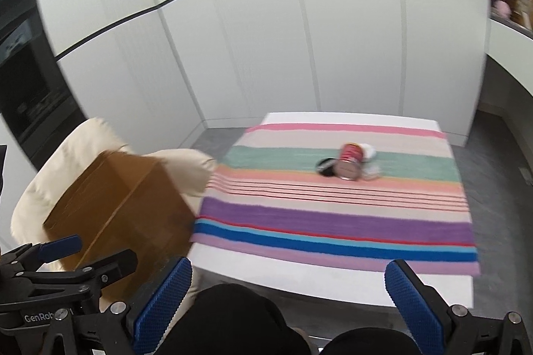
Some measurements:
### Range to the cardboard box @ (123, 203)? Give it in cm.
Around 31.9 cm.

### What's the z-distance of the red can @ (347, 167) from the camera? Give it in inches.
The red can @ (347, 167) sits about 18.7 in away.

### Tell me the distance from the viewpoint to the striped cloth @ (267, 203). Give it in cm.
The striped cloth @ (267, 203) sits about 49.6 cm away.

